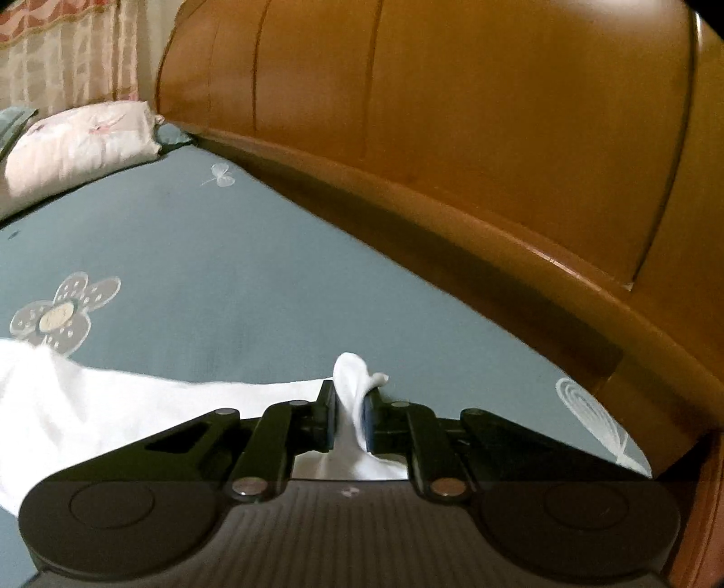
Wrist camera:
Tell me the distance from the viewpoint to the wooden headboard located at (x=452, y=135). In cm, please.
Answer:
About 22.0 centimeters
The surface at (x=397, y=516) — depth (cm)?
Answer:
About 5.2 centimeters
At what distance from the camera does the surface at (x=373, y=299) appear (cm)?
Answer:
About 25.9 centimeters
